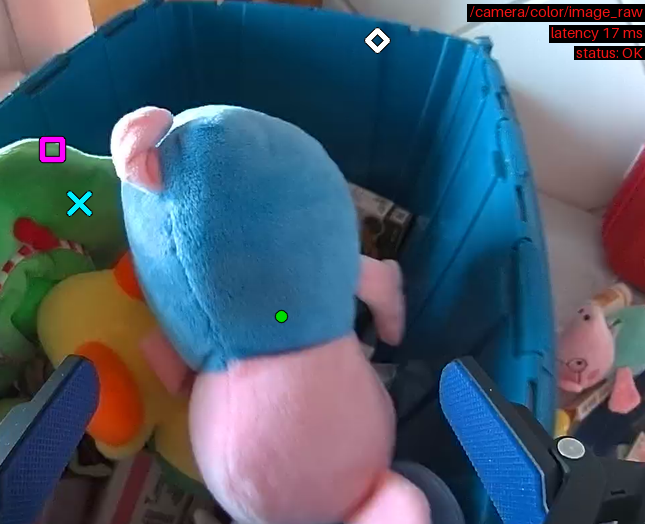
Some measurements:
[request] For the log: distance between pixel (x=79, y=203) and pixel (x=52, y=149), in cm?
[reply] 3.5 centimetres
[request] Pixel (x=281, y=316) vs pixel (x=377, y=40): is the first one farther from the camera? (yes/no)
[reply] no
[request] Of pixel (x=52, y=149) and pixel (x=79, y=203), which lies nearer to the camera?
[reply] pixel (x=52, y=149)
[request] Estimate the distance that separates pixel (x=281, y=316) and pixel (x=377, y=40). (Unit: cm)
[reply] 36.1 centimetres
